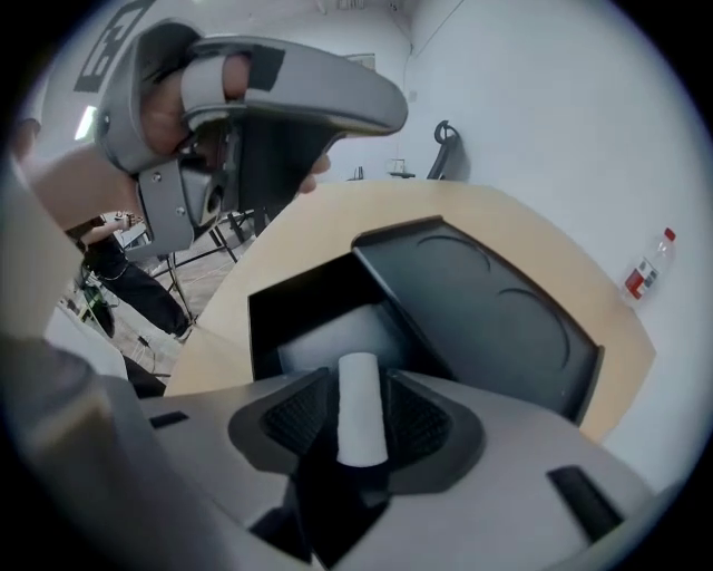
Looking at this photo, what's the depth of pixel (x=237, y=370)?
6.7 inches.
delta depth pixel (x=322, y=177) vs pixel (x=396, y=219)?
78.6 inches.
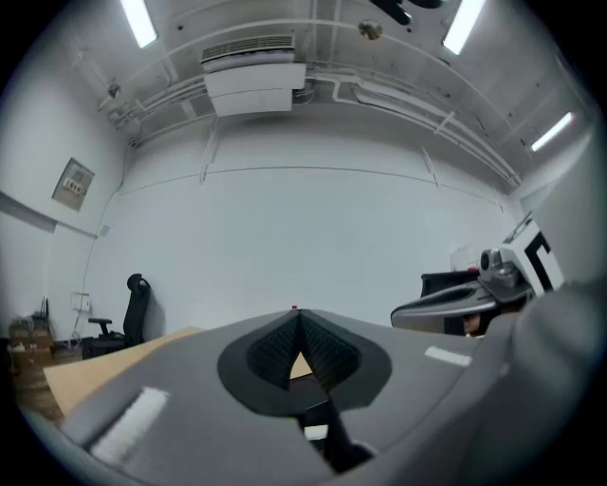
Looking at this photo, what's the depth of pixel (x=178, y=185)?
46.0 inches.
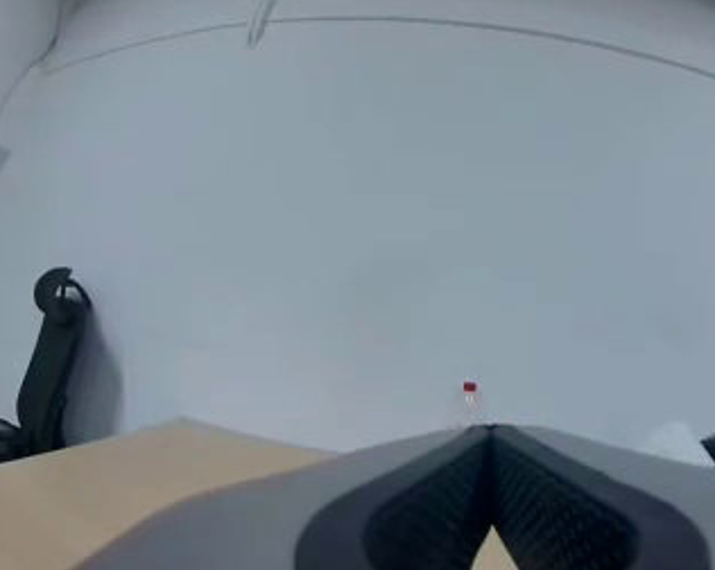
Looking at this photo, what's the depth of pixel (x=306, y=263)?
39.2 inches.
